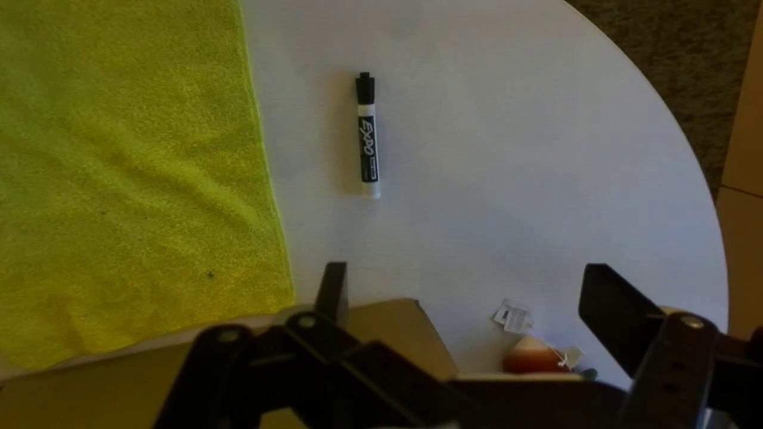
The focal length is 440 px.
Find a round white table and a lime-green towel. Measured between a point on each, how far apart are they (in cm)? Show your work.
Round white table: pixel (507, 179), depth ≈ 48.9 cm
Lime-green towel: pixel (143, 179), depth ≈ 40.4 cm
Difference across the image ≈ 36.1 cm
Depth difference = 48.9 - 40.4 = 8.5 cm
Straight-line distance = sqrt(difference across the image^2 + depth difference^2) = sqrt(36.1^2 + 8.5^2) = 37.1 cm
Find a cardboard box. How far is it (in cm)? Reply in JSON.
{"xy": [396, 333], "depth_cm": 45.4}
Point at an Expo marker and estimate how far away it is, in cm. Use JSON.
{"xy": [368, 136], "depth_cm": 42.8}
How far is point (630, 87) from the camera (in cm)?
47.2
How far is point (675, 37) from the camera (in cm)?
111.1
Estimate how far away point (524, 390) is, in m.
0.092
